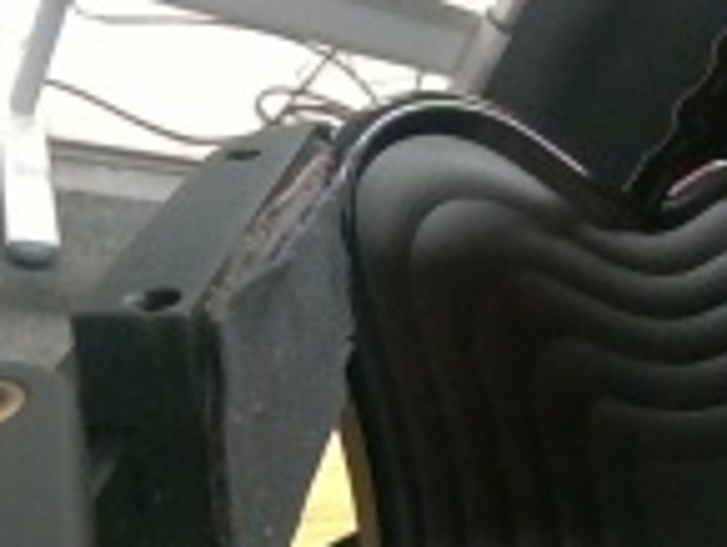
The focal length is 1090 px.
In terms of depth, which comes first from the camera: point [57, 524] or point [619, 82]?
point [57, 524]
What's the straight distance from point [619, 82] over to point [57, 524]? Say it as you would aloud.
two hundred centimetres
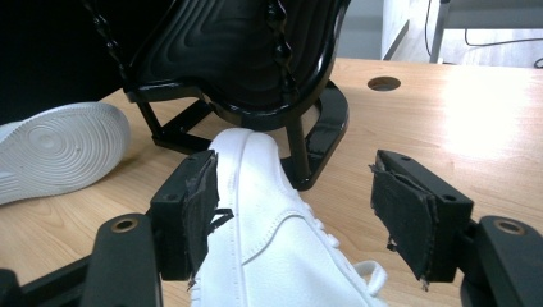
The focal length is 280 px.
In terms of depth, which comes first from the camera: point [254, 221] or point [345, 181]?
point [254, 221]
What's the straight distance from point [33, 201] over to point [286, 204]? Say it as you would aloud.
forty centimetres
